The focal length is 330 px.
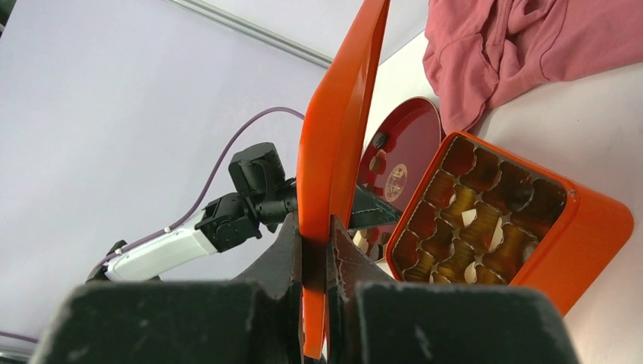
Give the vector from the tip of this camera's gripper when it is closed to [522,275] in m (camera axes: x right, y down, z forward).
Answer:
(0.145, 0.049, 0.081)

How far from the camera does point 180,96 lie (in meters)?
0.922

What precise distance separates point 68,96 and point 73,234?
1.190 feet

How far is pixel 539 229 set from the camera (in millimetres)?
273

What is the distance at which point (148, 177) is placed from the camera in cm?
90.0

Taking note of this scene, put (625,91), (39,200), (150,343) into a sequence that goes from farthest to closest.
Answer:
(39,200) > (625,91) > (150,343)

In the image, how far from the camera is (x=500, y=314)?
1.26 inches

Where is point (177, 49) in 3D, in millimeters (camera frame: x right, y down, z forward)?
(-404, -377, 921)

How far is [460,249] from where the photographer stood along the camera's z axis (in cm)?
33.5

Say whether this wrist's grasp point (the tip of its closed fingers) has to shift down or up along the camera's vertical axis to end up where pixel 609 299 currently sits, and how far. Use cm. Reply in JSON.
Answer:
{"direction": "down", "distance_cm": 6.5}

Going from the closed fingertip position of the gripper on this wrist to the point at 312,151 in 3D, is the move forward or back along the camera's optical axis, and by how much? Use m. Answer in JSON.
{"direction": "back", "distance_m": 0.052}

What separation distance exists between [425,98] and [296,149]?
1.738 ft

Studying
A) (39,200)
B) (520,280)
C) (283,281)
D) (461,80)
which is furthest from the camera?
(39,200)

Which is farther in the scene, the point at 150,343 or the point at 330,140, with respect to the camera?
the point at 330,140

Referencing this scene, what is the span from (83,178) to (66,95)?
0.722 ft

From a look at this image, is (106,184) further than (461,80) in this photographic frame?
Yes

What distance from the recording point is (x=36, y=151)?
0.834 metres

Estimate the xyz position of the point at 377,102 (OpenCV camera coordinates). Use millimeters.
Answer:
(144, -201, 819)

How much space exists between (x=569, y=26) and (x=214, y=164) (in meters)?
0.837

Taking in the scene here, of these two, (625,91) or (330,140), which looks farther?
(625,91)

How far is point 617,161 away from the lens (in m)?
0.252

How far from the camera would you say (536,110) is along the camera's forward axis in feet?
1.118

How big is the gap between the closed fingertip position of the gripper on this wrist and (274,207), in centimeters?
32.0

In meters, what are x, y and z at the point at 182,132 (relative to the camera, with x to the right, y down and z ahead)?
(-0.388, -0.144, 0.924)

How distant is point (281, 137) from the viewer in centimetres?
99.7

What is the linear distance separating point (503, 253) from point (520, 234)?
2.3 centimetres

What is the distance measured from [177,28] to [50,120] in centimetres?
41.2
